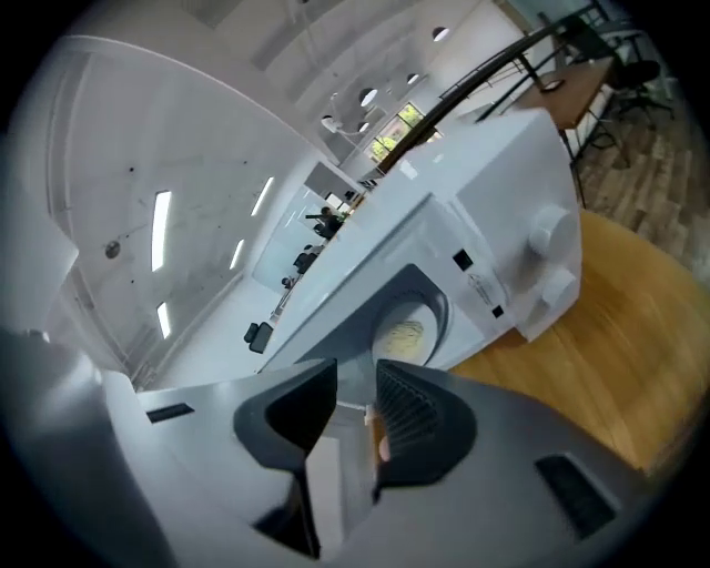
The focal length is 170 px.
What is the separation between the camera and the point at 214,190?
8.946 ft

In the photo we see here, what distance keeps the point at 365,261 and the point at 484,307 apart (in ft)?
0.483

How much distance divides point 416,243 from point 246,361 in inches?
216.91

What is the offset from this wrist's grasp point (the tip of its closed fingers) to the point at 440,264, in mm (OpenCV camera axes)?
(79, -67, 26)

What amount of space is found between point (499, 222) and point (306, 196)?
5.270 meters

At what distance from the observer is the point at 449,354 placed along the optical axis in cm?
22.2

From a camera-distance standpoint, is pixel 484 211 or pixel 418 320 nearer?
pixel 484 211

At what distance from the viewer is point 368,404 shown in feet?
1.034

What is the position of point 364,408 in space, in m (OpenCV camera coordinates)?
(0.019, 0.282, 0.315)

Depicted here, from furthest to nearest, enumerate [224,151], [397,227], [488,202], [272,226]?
[272,226] > [224,151] > [397,227] > [488,202]

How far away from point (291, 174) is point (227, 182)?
1724 mm

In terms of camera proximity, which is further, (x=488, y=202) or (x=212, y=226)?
(x=212, y=226)

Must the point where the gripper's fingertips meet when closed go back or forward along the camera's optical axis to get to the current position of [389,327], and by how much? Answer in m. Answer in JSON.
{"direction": "forward", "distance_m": 0.233}

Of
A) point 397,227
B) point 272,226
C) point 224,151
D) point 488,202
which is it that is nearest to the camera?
point 488,202

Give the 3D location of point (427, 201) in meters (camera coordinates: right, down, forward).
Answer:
(0.047, -0.052, 0.099)

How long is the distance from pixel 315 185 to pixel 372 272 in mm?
5276

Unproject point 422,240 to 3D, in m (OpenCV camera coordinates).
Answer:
(0.050, -0.030, 0.119)

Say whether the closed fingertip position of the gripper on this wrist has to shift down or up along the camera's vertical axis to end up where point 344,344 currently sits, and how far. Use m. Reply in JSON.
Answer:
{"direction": "down", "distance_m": 0.106}

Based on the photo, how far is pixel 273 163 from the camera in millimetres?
3885

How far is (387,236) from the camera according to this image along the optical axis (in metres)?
0.119

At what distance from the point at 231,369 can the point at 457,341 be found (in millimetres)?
5442

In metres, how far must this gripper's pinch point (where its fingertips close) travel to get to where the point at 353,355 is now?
0.313

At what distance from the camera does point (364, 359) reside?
36.4 centimetres

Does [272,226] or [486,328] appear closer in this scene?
[486,328]

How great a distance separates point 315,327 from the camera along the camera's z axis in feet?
0.568

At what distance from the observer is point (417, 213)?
0.347ft

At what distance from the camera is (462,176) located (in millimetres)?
80
